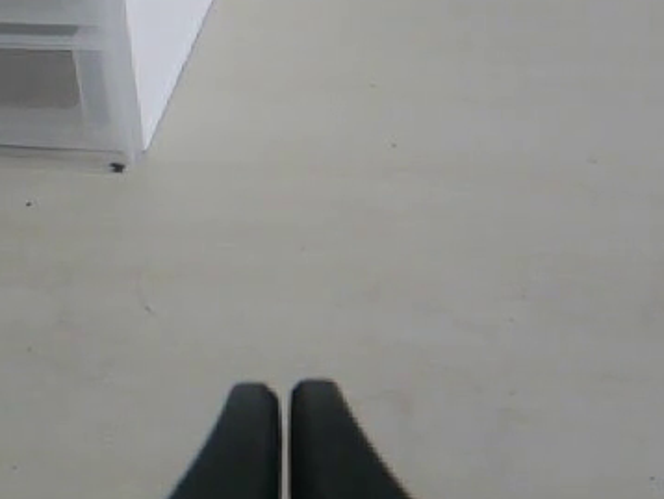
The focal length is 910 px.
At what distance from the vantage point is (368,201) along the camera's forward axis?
456 mm

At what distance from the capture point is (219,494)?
0.088 m

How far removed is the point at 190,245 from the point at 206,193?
4.3 centimetres

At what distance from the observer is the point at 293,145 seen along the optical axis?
0.498 m

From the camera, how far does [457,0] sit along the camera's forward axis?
25.40 inches

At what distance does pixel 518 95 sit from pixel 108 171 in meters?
0.241

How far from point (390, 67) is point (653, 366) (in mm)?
270

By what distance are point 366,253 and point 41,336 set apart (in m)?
0.148

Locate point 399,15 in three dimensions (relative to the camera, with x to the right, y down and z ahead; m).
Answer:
(0.047, -0.162, 0.630)

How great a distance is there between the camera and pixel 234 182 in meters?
0.469

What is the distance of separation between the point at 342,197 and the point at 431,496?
17.9 cm

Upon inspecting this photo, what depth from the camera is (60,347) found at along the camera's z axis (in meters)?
0.377

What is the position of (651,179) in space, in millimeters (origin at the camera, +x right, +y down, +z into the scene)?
(162, -36, 471)

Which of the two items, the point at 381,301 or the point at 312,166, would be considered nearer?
the point at 381,301

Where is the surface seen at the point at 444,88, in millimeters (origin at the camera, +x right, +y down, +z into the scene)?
(67, -97, 547)

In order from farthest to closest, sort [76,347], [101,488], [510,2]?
[510,2], [76,347], [101,488]

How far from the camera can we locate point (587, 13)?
627 mm

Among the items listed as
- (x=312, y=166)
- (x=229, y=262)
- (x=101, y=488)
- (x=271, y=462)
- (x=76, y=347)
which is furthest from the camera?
(x=312, y=166)

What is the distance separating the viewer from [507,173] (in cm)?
47.6

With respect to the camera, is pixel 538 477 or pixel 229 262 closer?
pixel 538 477

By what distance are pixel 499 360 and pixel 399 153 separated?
0.156m

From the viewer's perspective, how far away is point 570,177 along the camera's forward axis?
473 millimetres

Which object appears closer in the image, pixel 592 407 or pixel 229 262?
pixel 592 407
